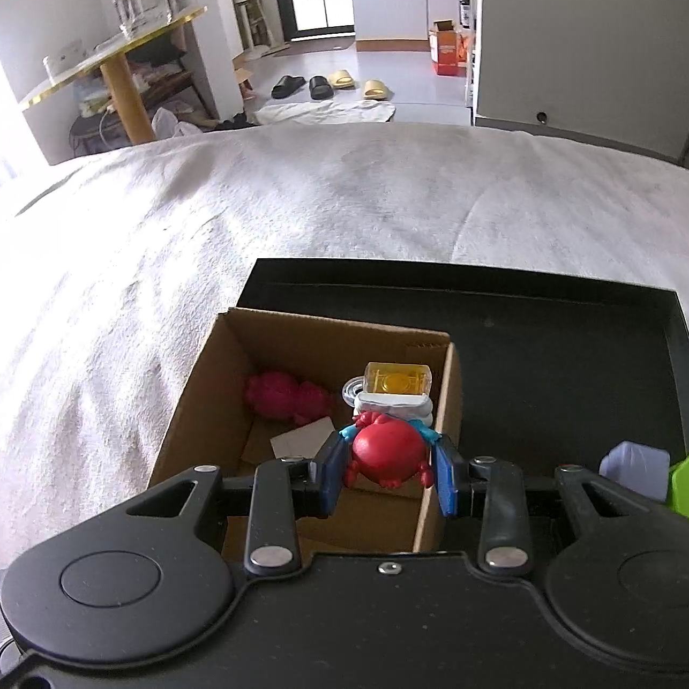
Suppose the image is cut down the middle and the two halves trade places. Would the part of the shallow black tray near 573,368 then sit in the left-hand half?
yes

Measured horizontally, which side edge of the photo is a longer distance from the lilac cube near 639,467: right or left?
left

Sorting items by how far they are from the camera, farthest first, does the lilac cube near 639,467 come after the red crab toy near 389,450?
no

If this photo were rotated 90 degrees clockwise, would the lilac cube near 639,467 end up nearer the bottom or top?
bottom

